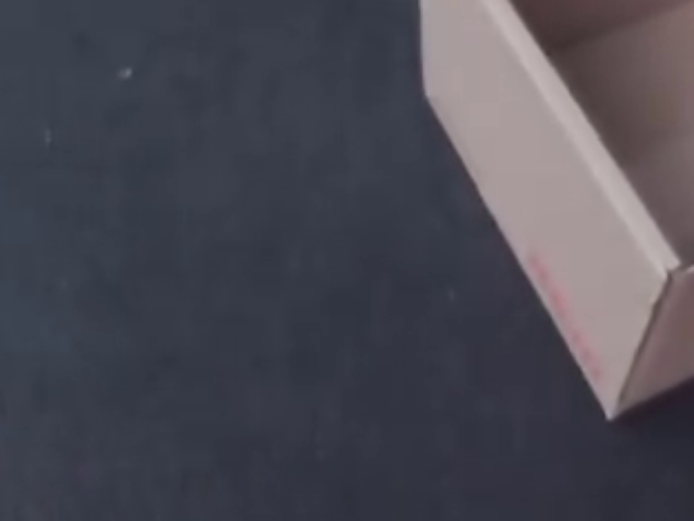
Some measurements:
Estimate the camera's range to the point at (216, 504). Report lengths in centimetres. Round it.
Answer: Its depth is about 34 cm.
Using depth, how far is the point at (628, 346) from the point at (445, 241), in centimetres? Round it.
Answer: The distance is about 8 cm.
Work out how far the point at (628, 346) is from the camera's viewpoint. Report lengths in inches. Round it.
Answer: Approximately 12 in.
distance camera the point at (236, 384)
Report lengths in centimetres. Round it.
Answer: Its depth is about 36 cm.
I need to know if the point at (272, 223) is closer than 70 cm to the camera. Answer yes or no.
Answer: Yes.
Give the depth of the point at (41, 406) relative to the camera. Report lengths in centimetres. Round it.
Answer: About 35 cm from the camera.
